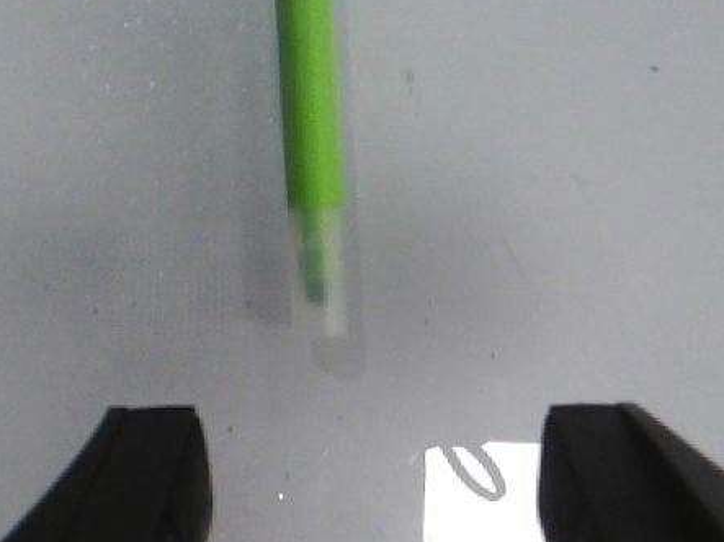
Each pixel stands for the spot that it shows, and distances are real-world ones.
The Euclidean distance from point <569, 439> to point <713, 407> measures 154mm.
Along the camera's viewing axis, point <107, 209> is 237mm out.
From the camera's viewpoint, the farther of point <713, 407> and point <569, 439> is point <713, 407>.
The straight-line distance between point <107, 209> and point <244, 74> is 57mm.
